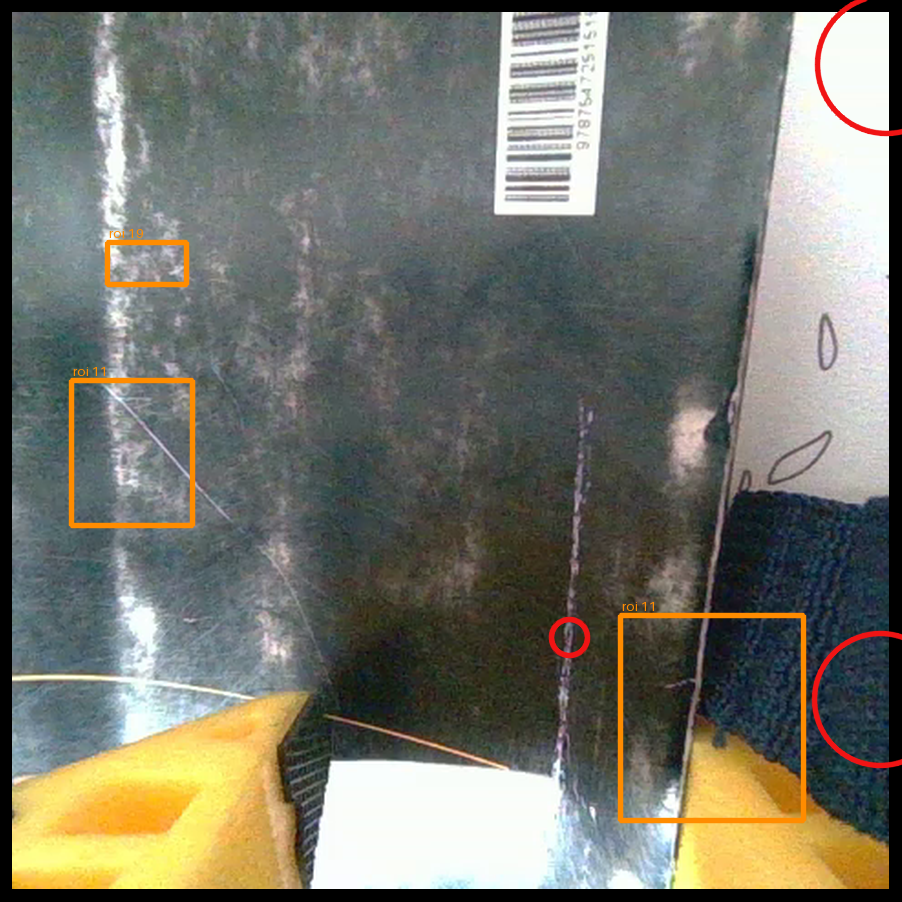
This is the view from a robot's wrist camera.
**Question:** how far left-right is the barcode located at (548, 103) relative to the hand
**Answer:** Right: 0.7 centimetres

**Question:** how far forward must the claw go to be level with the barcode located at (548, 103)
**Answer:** 0.7 centimetres

